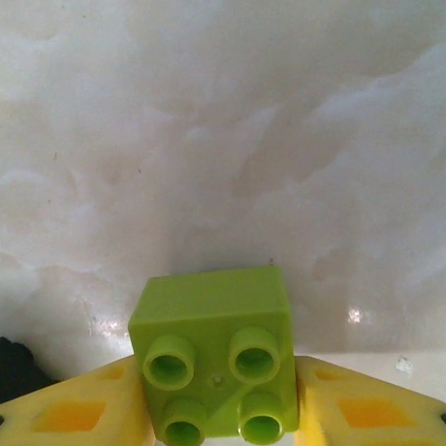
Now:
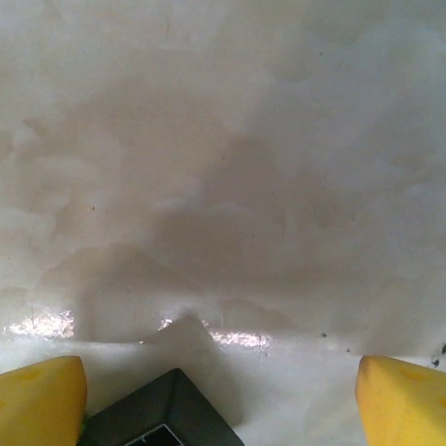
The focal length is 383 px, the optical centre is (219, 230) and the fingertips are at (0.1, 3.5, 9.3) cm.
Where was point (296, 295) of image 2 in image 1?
[107, 255]
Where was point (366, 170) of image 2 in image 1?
[138, 119]
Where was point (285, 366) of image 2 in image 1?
[117, 337]
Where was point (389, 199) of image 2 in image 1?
[169, 145]
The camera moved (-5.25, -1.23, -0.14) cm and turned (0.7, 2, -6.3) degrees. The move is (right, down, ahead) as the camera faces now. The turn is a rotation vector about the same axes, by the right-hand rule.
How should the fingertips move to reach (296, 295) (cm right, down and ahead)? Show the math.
Same point in image 1: (107, 255)
Lens distortion: small
Without the rotation = (107, 255) rotated by (-0.7, -2, 6.3) degrees = (90, 247)
Shift in x = 90 - 296 = -206 px
Pixels from centre = 90 - 219 = -129 px
Depth = (focal length × move right - pixels from centre × move ahead) / shift = (383 × (-5.25) - (-129) × (-0.14)) / (-206) = (-2010.75 - 18.06) / (-206) = -2028.81 / (-206) = 9.8 cm
Right of the camera = (x - centre x) × depth / focal length = (296 - 219) × 9.8 / 383 = 2.0 cm
Down from the camera = (y - centre y) × depth / focal length = (295 - 230) × 9.8 / 383 = 1.7 cm
Offset = (right, down, depth) - fingertips = (2.0, 1.7, 9.8) - (0.1, 3.5, 9.3) = (1.9, -1.8, 0.5) cm
Between the fingers? maybe
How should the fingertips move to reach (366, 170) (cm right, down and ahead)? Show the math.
Same point in image 1: (138, 119)
Lens distortion: small
Without the rotation = (138, 119) rotated by (-0.7, -2, 6.3) degrees = (137, 114)
Shift in x = 137 - 366 = -229 px
Pixels from centre = 137 - 219 = -82 px
Depth = (focal length × move right - pixels from centre × move ahead) / shift = (383 × (-5.25) - (-82) × (-0.14)) / (-229) = (-2010.75 - 11.48) / (-229) = -2022.23 / (-229) = 8.8 cm
Right of the camera = (x - centre x) × depth / focal length = (366 - 219) × 8.8 / 383 = 3.4 cm
Down from the camera = (y - centre y) × depth / focal length = (170 - 230) × 8.8 / 383 = -1.4 cm
Offset = (right, down, depth) - fingertips = (3.4, -1.4, 8.8) - (0.1, 3.5, 9.3) = (3.3, -4.9, -0.5) cm
Between the fingers? no
